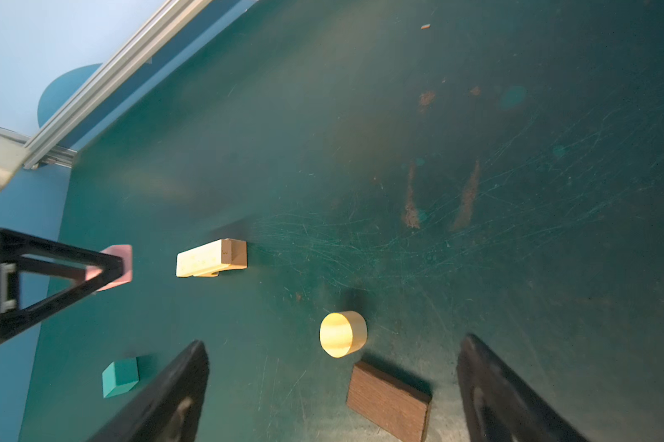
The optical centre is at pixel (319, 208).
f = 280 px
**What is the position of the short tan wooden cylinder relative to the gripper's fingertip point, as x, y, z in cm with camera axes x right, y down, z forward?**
(1.5, 5.4, 12.9)

